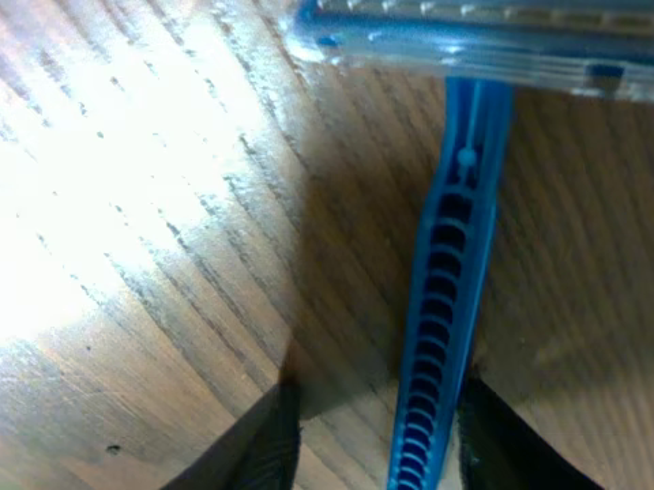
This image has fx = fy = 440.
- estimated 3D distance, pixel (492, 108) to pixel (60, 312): 3.4 inches
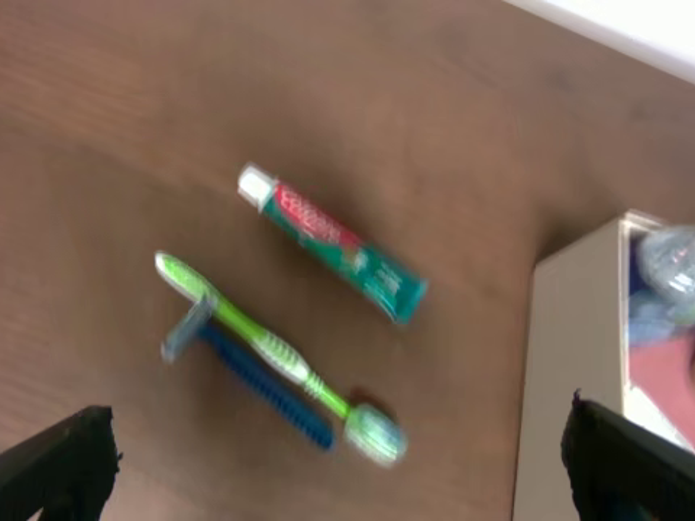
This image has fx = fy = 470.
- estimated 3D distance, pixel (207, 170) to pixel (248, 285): 3.5 inches
